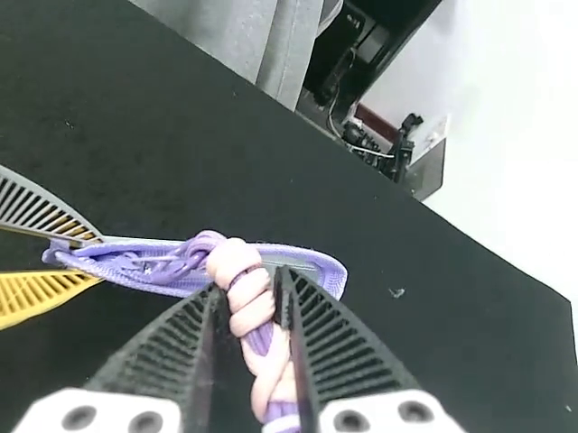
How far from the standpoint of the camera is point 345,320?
0.338ft

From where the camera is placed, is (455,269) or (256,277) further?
(455,269)

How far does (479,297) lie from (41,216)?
1.628 ft

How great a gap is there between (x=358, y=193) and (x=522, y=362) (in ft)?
0.91

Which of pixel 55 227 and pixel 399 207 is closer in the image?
pixel 55 227

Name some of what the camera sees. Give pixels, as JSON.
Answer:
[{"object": "pouch", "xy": [289, 262]}]

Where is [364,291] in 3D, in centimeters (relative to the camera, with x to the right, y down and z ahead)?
(8.8, 8.9, 45.1)

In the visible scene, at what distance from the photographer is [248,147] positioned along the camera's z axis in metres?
0.50

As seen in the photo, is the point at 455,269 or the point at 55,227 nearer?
the point at 55,227

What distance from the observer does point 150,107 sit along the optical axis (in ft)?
1.56

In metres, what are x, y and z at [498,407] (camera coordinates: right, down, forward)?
(0.227, 0.209, 0.436)

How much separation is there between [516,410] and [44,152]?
0.55 m

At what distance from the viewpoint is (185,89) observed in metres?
0.52

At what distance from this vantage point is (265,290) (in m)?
0.13

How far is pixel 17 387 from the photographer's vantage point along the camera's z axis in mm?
284

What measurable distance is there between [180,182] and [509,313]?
17.24 inches

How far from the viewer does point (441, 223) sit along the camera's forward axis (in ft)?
1.87

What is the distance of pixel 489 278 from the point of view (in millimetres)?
545
